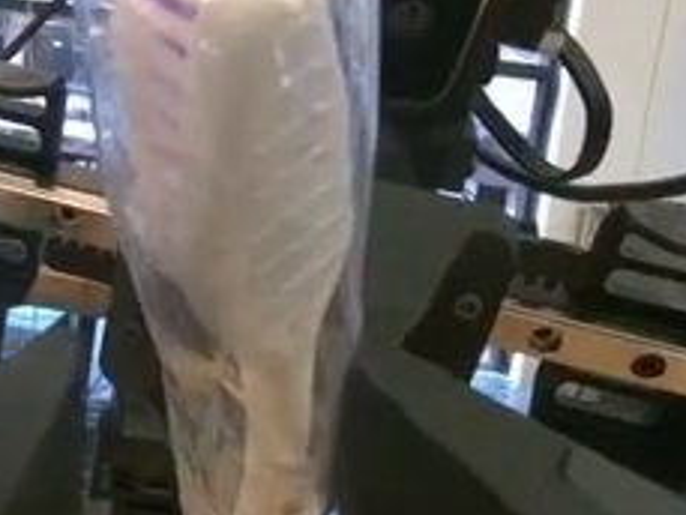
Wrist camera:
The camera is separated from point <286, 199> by 8.6 cm.
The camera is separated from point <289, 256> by 8.9 cm.
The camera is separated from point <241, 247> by 8.7 cm.
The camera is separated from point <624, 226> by 20.5 cm.
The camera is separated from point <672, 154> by 412.2 cm.
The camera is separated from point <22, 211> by 19.9 cm.
